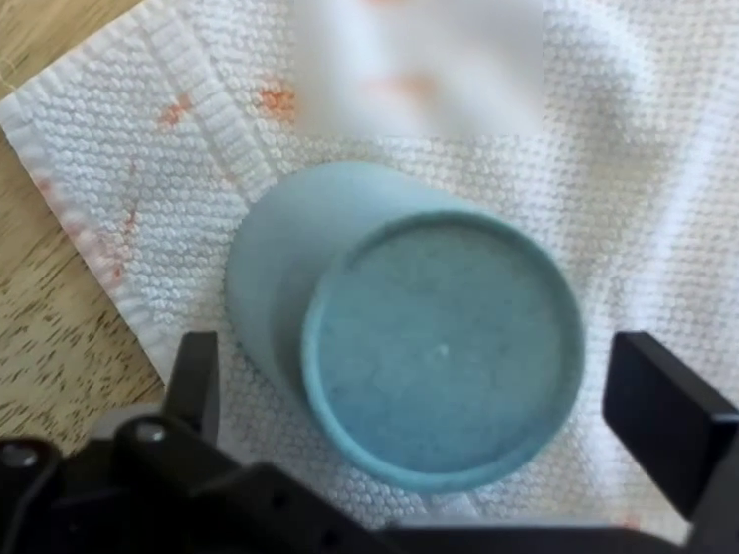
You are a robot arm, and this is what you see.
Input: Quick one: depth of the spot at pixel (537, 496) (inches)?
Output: The depth is 10.9 in.
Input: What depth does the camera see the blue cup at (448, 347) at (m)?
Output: The depth is 0.137 m.
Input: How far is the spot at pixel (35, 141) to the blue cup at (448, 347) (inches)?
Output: 6.9 in or so.
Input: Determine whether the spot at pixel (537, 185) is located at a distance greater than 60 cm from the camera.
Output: no
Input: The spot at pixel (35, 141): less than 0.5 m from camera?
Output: yes
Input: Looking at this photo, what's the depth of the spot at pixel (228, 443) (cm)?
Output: I'd estimate 26.4 cm.
